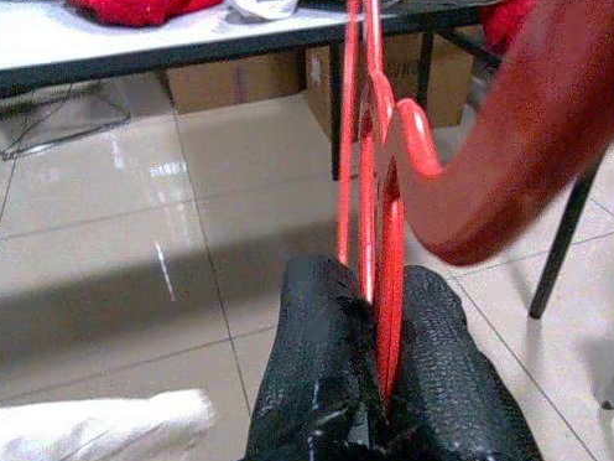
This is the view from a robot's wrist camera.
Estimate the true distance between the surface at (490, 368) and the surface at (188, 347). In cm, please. Approximately 104.1 centimetres.
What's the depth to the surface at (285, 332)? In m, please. I'd estimate 0.071 metres.
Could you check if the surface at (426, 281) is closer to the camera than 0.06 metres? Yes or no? No.
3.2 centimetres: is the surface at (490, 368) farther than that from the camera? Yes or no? Yes.
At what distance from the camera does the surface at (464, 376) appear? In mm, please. Close to 61 millimetres.
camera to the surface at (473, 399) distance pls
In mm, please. About 59 millimetres from the camera.
